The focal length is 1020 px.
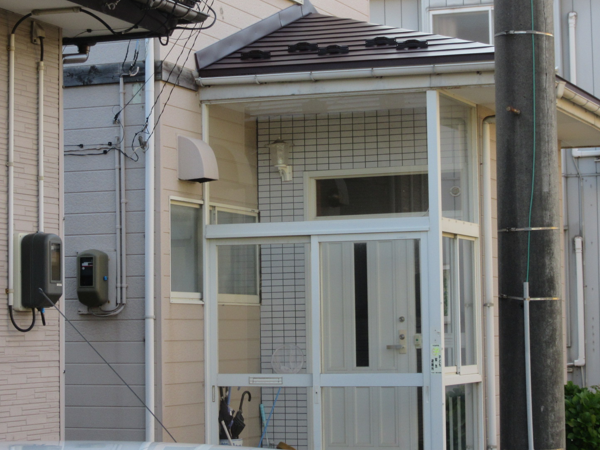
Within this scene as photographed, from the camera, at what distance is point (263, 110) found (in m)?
9.70

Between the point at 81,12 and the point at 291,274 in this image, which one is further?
the point at 291,274

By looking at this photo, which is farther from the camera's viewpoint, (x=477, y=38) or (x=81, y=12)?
(x=477, y=38)

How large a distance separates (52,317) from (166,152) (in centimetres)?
244

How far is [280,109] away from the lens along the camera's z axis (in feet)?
31.7

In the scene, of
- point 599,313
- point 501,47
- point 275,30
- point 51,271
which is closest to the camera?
point 501,47

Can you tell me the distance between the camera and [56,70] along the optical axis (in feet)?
23.5

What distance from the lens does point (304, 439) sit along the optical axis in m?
9.33

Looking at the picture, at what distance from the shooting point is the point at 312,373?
9.31m

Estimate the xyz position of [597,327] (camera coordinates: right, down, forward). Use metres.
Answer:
(4.74, 1.63, 16.44)

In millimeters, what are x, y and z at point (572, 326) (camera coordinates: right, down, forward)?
(4382, 1622, 16586)

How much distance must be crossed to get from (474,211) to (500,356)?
15.0ft

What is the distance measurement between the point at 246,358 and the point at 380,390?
1.29m

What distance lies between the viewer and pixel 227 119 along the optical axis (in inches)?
386

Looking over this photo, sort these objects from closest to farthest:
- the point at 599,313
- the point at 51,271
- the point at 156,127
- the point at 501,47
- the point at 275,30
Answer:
1. the point at 501,47
2. the point at 51,271
3. the point at 156,127
4. the point at 275,30
5. the point at 599,313

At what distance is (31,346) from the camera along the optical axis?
6.81 meters

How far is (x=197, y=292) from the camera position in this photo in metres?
9.49

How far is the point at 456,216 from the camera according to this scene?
950 centimetres

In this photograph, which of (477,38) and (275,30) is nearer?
(275,30)

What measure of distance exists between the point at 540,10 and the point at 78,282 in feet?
16.2

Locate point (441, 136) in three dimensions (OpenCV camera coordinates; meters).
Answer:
(1.28, -0.80, 9.20)

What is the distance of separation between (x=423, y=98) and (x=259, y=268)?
219cm

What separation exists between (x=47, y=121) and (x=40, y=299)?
1288 millimetres
